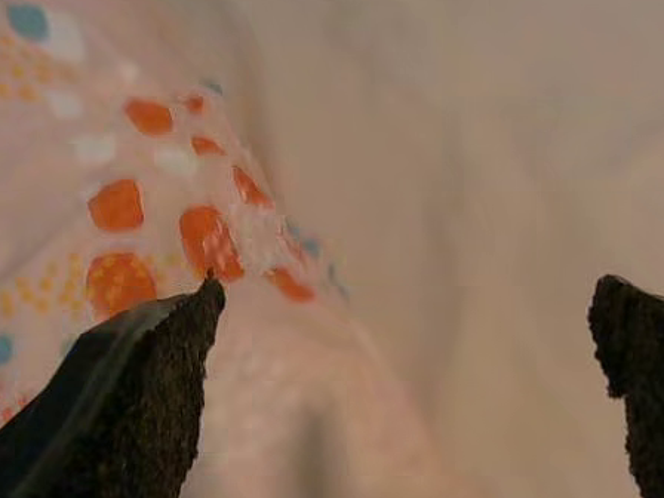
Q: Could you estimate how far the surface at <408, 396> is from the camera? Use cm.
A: Around 37.6 cm.
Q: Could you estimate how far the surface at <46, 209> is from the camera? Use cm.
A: Around 27.8 cm.
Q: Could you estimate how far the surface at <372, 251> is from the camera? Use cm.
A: Around 43.5 cm.
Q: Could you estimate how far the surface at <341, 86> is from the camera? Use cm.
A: Around 52.8 cm.
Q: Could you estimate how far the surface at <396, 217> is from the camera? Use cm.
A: Around 45.2 cm.
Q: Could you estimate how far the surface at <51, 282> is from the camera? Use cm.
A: Around 25.8 cm.
